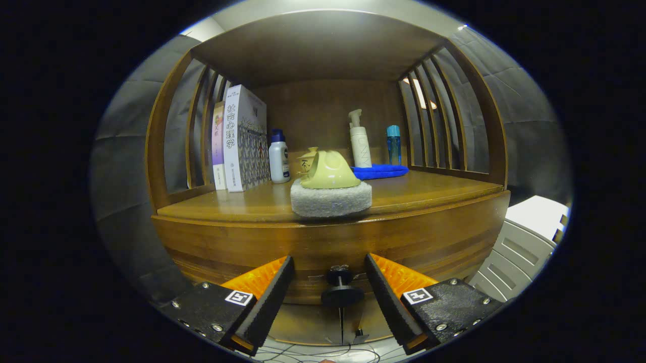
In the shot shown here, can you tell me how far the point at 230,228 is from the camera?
14.0 centimetres

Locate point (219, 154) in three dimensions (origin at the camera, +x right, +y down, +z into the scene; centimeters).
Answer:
(-24.0, -8.6, 30.4)

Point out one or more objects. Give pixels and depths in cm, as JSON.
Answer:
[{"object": "countertop", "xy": [429, 191], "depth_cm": 18.2}, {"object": "drawer knob", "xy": [341, 291], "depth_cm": 10.1}, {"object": "yellow handle", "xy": [331, 174], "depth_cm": 14.6}]

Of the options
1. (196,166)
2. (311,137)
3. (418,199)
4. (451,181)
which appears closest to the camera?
(418,199)

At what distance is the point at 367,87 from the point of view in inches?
17.34

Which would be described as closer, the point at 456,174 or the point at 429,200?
the point at 429,200

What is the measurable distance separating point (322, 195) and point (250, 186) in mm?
232

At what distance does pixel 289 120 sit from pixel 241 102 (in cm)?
21.1

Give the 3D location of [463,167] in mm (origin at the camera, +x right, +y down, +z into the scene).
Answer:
(273, -47, 245)

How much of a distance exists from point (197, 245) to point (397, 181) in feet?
1.088

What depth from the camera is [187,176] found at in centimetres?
23.5

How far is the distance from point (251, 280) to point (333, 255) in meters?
0.081

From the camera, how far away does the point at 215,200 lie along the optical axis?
21.5 centimetres

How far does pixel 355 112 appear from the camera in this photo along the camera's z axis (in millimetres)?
387

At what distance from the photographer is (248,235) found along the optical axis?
0.141m

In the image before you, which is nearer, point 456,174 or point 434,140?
point 456,174

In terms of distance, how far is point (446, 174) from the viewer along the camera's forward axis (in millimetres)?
300

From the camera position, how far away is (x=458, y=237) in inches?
5.84
